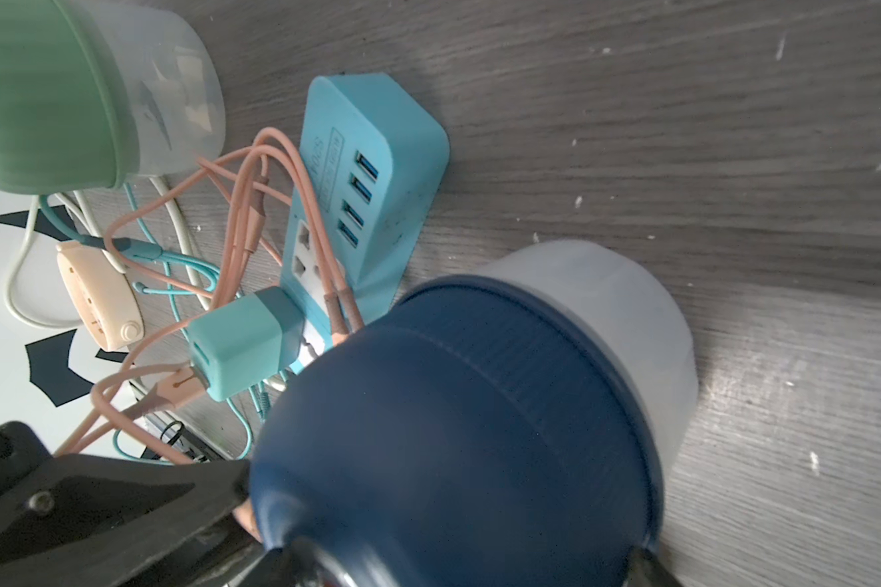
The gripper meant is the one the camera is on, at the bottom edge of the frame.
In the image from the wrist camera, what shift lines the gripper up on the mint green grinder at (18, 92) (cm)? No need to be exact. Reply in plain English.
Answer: In its own frame, the gripper should go toward the mint green grinder at (18, 92) by 20 cm left and 8 cm up.
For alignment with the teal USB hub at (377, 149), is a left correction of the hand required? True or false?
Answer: True.
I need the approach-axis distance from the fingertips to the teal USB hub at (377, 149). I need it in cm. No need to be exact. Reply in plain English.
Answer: The approach-axis offset between the TCP and the teal USB hub at (377, 149) is 10 cm.
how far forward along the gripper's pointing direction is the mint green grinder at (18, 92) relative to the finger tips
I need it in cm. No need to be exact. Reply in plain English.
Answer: Only counting the approach direction, the mint green grinder at (18, 92) is forward of the fingertip plane by 15 cm.
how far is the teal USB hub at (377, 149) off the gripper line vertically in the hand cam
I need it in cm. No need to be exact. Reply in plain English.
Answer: To line the gripper up with the teal USB hub at (377, 149) in its own frame, it must move 7 cm up.
